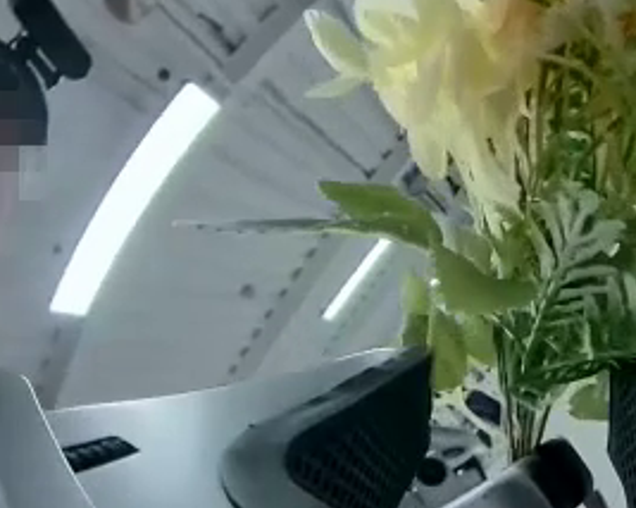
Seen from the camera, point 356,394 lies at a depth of 0.08 m.
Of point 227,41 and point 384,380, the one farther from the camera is point 227,41.
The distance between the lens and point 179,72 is 1.81 m.
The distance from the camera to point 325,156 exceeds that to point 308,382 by 2.80 m.
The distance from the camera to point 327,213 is 3.41 m.
